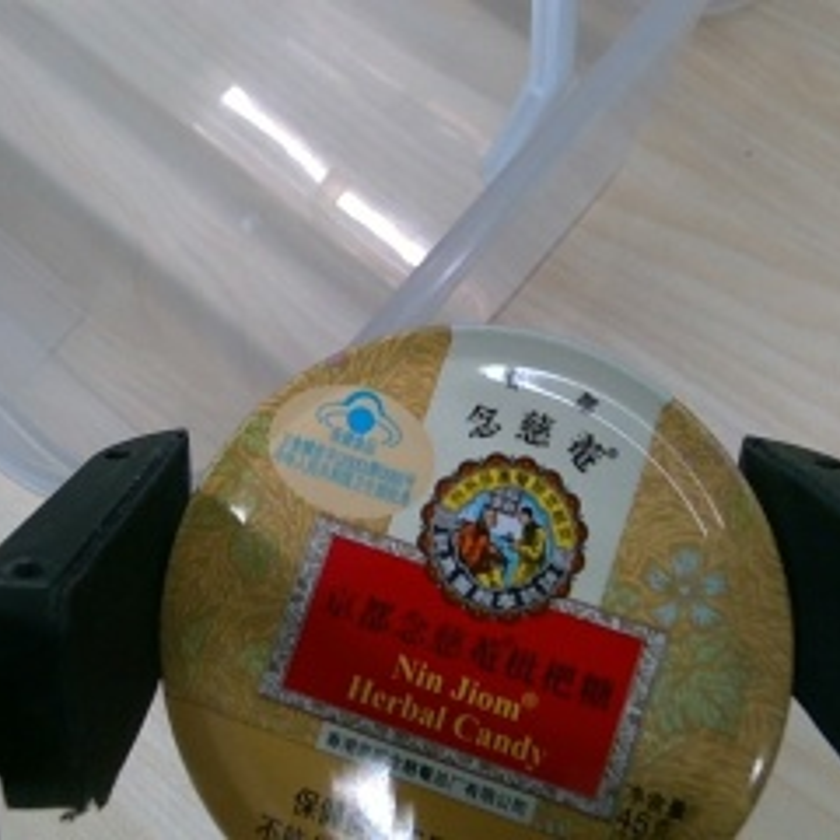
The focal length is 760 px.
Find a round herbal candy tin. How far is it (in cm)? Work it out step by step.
Position in the image: (481, 621)
Endpoints: (169, 584), (782, 584)
Apparent span = 782 - 169 = 613 px
Physical span ~ 5.8 cm
Distance from the camera = focal length * physical span / apparent span = 760 * 5.8 / 613 = 7.2 cm
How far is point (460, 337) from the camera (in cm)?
7.4
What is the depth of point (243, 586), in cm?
7.3
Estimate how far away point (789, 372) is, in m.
0.214
